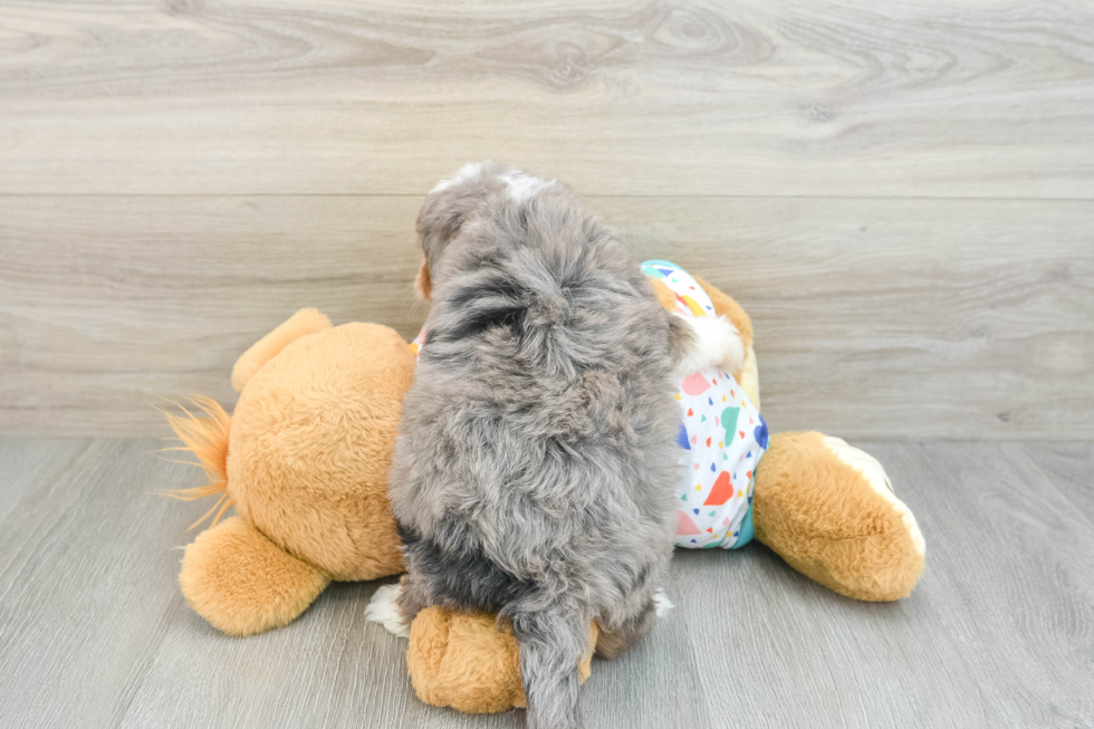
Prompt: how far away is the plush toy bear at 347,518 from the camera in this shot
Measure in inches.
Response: 23.7 in

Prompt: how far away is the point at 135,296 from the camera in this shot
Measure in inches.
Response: 30.3 in

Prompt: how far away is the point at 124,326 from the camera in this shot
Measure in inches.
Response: 30.7 in

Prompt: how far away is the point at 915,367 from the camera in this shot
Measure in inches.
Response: 31.6 in

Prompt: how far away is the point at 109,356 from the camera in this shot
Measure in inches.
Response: 31.1 in

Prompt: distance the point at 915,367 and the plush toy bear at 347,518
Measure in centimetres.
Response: 48.8 cm

